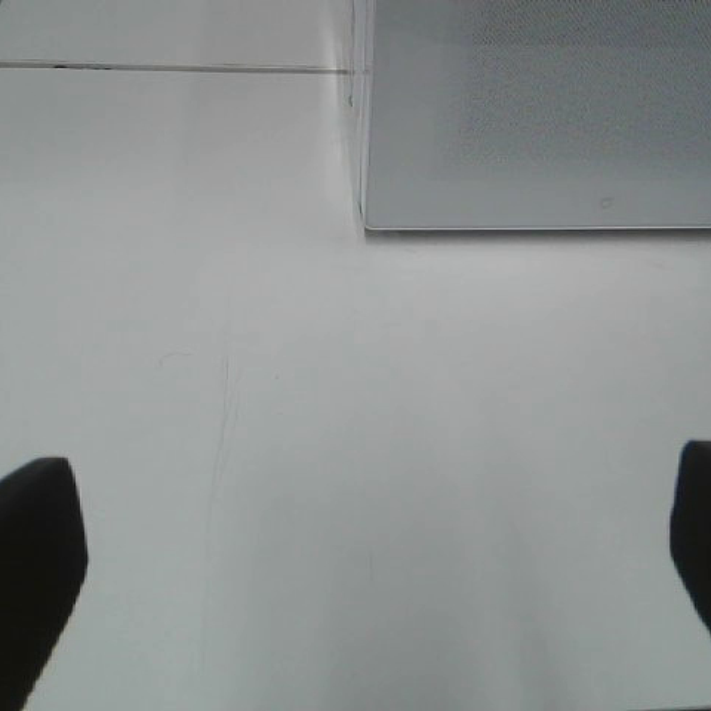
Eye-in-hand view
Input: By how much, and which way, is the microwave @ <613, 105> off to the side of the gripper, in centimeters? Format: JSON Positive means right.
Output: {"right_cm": 14.5}
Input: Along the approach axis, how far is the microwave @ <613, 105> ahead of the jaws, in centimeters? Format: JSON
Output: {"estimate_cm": 36.6}
